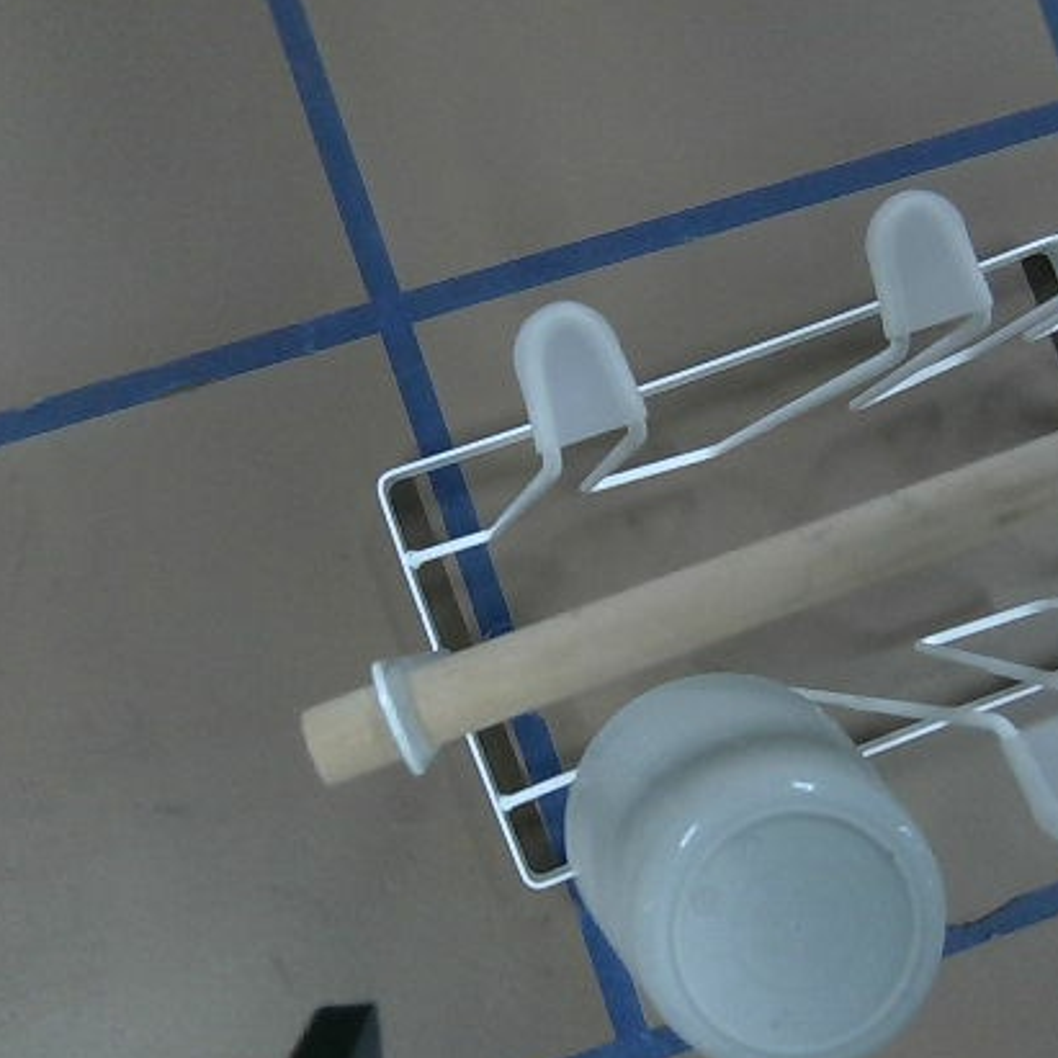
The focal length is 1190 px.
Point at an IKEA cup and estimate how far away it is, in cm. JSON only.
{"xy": [760, 873], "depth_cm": 20.9}
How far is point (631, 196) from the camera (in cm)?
37.6
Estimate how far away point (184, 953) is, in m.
0.354
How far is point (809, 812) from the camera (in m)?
0.210
